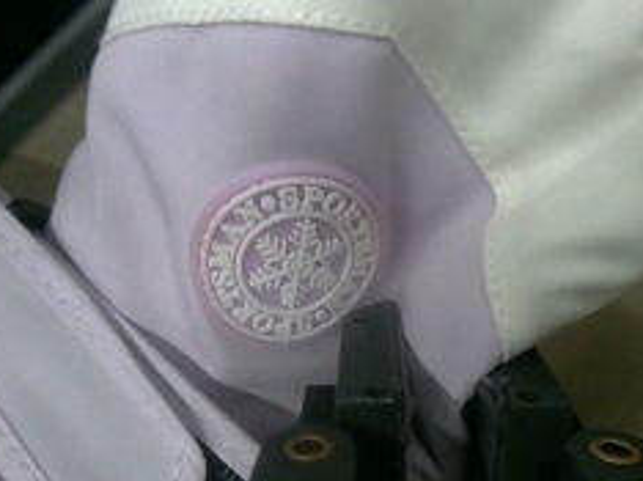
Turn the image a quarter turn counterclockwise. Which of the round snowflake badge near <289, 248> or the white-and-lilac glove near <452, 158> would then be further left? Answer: The white-and-lilac glove.
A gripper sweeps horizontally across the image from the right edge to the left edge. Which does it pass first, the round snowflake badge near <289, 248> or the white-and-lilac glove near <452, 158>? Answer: The white-and-lilac glove.
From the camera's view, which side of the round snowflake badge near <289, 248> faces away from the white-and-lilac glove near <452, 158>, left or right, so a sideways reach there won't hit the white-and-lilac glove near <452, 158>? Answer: Left.
